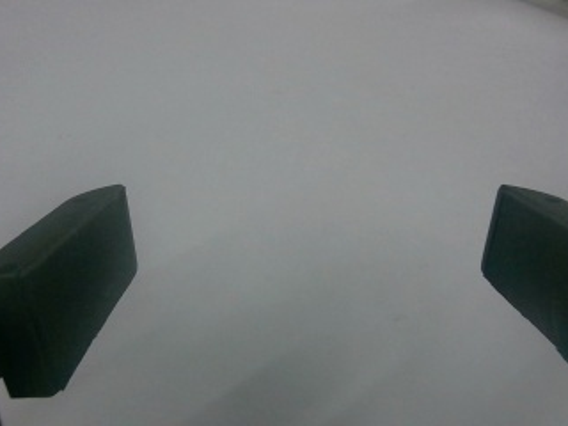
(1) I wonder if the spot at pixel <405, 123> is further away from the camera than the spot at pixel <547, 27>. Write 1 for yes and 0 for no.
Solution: 0
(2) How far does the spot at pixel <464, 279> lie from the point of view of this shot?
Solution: It's roughly 15.2 cm from the lens.
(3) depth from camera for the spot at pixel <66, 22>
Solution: I'd estimate 30.6 cm.
